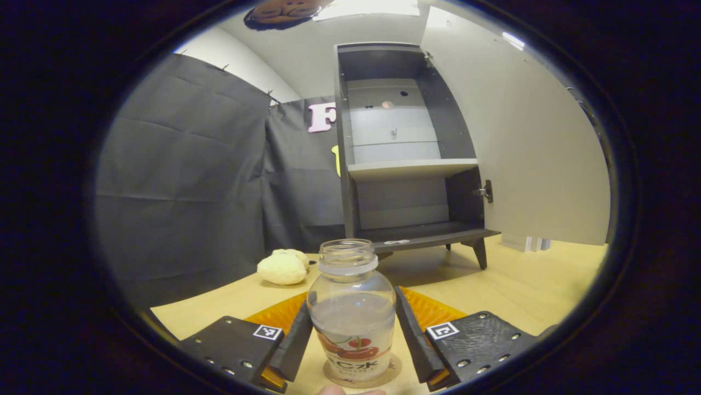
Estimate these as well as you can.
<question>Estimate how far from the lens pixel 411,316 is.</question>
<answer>roughly 8.4 cm</answer>
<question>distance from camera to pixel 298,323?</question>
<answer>roughly 8.1 cm</answer>
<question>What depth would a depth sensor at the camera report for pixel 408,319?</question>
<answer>roughly 8.2 cm</answer>
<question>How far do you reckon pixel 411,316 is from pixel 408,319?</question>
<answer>roughly 0.3 cm</answer>
